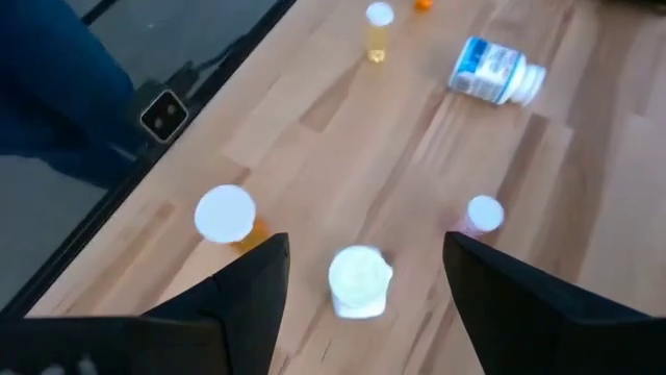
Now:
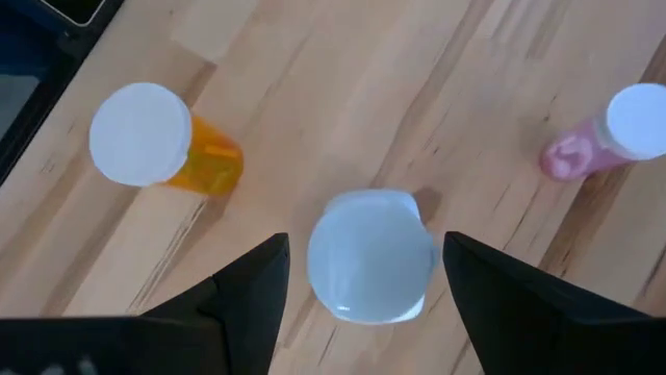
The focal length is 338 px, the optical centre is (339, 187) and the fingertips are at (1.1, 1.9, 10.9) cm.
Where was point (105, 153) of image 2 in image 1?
[207, 226]
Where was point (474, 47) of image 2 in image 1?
[412, 164]
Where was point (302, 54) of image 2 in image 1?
[309, 165]
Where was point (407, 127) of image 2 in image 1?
[373, 212]
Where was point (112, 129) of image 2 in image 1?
[210, 212]
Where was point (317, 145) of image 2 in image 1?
[318, 222]
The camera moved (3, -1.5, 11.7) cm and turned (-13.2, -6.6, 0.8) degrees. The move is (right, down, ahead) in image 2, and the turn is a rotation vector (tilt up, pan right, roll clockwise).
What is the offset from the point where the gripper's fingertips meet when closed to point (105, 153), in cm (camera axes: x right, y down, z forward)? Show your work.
In image 1: (207, 226)
Lens distortion: small
Corrected for the turn = (207, 226) rotated by (13.2, 6.6, -0.8) degrees = (250, 149)
Disparity in x = 250 − 105 = 145 px
Pixels from centre = 250 − 339 = -89 px
Depth = (focal length × move right − pixels from centre × move ahead) ÷ disparity = (338 × 3 − (-89) × 11.7) ÷ 145 = (1014 − (-1041.3)) ÷ 145 = 2055.3 ÷ 145 = 14.2 cm
Right of the camera = (x − centre x) × depth ÷ focal length = (105 − 339) × 14.2 ÷ 338 = -9.8 cm
Down from the camera = (y − centre y) × depth ÷ focal length = (153 − 187) × 14.2 ÷ 338 = -1.4 cm
Offset = (right, down, depth) − fingertips = (-9.8, -1.4, 14.2) − (1.1, 1.9, 10.9) = (-10.9, -3.3, 3.3) cm
Would the fingertips close on that exact spot? no
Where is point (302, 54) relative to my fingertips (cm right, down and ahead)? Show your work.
In image 1: (309, 165)
Lens distortion: small
Corrected for the turn = (309, 165) rotated by (13.2, 6.6, -0.8) degrees = (347, 84)
Disparity in x = 347 − 302 = 45 px
Pixels from centre = 347 − 339 = 8 px
Depth = (focal length × move right − pixels from centre × move ahead) ÷ disparity = (338 × 3 − 8 × 11.7) ÷ 45 = (1014 − 93.6) ÷ 45 = 920.4 ÷ 45 = 20.5 cm
Right of the camera = (x − centre x) × depth ÷ focal length = (302 − 339) × 20.5 ÷ 338 = -2.2 cm
Down from the camera = (y − centre y) × depth ÷ focal length = (54 − 187) × 20.5 ÷ 338 = -8.1 cm
Offset = (right, down, depth) − fingertips = (-2.2, -8.1, 20.5) − (1.1, 1.9, 10.9) = (-3.3, -10.0, 9.6) cm
Would the fingertips close on that exact spot? no
